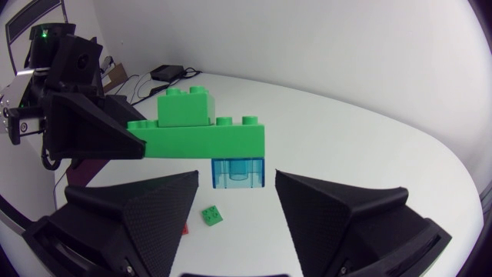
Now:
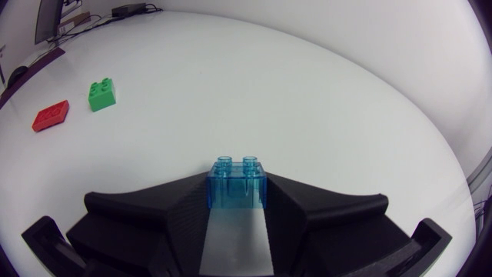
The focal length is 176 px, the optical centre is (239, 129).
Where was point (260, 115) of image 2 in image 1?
hidden
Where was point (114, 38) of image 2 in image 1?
hidden
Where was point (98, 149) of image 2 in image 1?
[227, 251]
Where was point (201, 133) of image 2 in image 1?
[279, 236]
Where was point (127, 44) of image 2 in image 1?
hidden
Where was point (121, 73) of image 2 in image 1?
[213, 189]
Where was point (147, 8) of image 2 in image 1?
[186, 71]
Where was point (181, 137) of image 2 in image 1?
[271, 240]
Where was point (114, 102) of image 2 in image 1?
[222, 219]
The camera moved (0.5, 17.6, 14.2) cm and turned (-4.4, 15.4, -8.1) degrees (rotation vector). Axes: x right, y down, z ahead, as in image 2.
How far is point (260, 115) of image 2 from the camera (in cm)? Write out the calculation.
Match in image 1: hidden, so can't triangulate
Estimated depth ≈ 18.2 cm
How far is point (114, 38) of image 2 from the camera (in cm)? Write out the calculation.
Match in image 1: hidden, so can't triangulate
Estimated depth ≈ 34.3 cm
